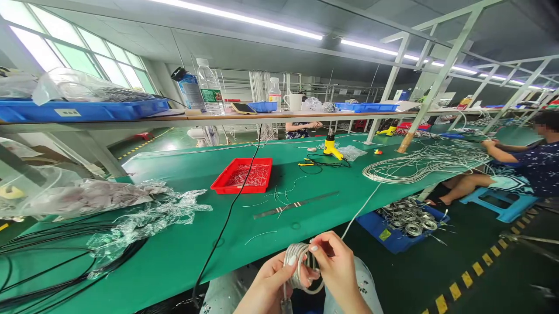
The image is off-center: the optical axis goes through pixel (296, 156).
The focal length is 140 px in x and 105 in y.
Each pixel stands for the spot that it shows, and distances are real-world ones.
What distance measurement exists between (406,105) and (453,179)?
1.972 meters

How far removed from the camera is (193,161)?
3.709ft

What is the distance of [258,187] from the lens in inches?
25.64

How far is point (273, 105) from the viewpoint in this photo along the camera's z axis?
0.674 meters

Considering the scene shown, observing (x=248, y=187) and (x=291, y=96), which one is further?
(x=291, y=96)

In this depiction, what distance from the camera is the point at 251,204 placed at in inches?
23.71

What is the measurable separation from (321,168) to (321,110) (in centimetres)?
47.4

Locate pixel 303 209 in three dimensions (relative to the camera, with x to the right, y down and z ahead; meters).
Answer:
(0.029, 0.289, 0.576)

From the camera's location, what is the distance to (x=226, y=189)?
65.5cm

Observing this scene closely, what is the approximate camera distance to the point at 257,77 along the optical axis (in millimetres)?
2096

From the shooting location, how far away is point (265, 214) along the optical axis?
547 millimetres

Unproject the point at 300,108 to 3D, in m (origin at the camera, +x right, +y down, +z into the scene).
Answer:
(0.024, -0.400, 0.887)

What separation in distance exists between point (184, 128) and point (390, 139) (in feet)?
18.513

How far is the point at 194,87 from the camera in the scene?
1.769 feet

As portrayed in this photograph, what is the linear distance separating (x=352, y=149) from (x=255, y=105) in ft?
3.156

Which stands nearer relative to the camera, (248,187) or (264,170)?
(248,187)

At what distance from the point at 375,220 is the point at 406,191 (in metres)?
0.638

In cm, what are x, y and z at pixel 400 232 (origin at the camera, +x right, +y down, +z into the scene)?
(73.8, 72.4, 99.6)

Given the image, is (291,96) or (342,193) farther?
(291,96)

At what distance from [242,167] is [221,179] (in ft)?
0.670

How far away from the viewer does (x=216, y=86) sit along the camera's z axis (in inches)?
19.60
